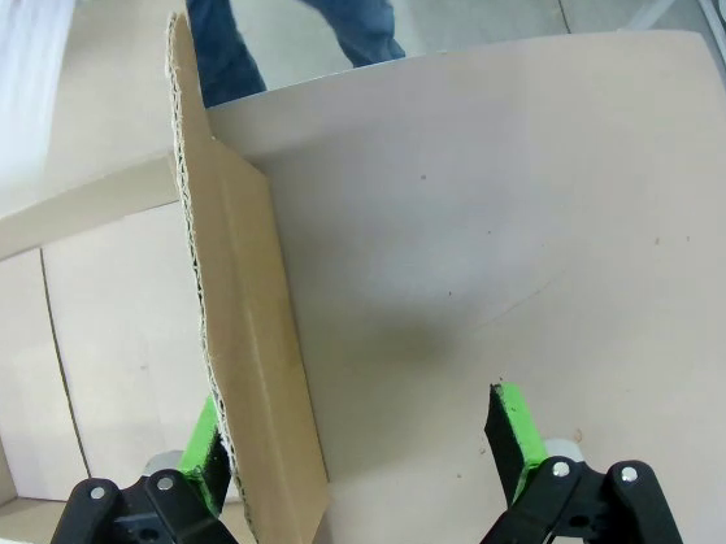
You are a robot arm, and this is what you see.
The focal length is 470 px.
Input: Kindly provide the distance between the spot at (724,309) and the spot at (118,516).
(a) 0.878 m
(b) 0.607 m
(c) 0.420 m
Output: (c) 0.420 m
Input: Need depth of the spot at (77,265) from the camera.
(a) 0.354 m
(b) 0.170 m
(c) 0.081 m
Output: (a) 0.354 m
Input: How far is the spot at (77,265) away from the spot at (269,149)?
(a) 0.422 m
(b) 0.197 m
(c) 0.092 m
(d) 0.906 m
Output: (b) 0.197 m
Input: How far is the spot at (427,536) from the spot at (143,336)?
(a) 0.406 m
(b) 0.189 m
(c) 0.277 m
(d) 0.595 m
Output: (c) 0.277 m
